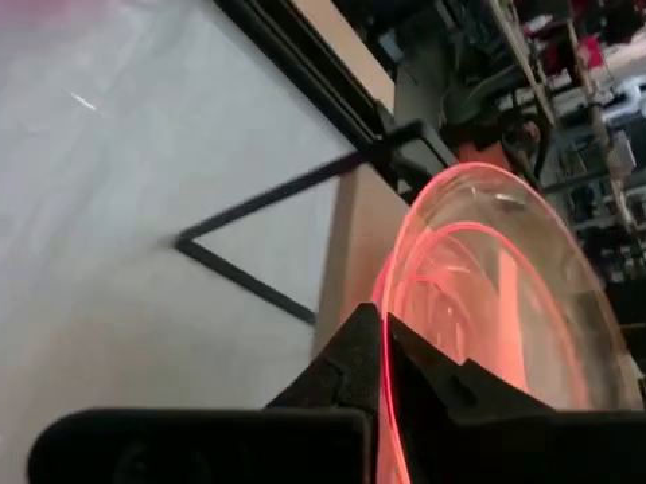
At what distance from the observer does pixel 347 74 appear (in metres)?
0.476

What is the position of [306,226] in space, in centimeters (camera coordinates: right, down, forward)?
(-1.4, -1.3, 37.9)

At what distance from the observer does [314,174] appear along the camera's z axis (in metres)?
0.206

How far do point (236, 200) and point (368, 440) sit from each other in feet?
0.977

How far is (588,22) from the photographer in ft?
10.571

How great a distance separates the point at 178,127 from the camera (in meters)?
0.300

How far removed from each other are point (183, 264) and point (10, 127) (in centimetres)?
11.5

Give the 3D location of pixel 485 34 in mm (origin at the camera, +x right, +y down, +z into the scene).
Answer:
(1156, -1481, 3057)

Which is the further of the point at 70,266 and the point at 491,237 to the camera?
the point at 70,266

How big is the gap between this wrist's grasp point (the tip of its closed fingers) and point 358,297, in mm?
51

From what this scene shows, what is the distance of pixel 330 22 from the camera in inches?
19.52

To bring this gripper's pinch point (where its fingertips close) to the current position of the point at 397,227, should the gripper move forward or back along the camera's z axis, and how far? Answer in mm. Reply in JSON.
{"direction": "forward", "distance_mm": 85}

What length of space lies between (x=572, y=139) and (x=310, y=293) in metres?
3.390

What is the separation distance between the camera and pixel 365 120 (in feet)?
1.608

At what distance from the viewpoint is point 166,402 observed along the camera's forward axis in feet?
0.809

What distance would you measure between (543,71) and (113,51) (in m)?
3.452

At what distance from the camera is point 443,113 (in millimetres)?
3124

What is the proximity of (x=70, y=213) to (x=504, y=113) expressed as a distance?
3025 millimetres

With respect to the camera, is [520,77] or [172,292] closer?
[172,292]

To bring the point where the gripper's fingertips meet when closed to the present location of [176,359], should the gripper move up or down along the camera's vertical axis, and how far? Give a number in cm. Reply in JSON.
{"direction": "down", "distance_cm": 5.1}

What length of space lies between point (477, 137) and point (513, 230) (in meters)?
2.845

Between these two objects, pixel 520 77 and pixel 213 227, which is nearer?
pixel 213 227

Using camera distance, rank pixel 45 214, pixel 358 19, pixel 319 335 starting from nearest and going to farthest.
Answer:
pixel 319 335 < pixel 45 214 < pixel 358 19

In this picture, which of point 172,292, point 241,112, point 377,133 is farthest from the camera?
point 377,133

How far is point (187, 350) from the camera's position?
0.868ft

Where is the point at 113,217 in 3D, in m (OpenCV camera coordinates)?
(-0.120, -0.014, 0.250)

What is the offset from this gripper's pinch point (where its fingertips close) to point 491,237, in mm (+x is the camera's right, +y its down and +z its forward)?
(52, -21, 57)
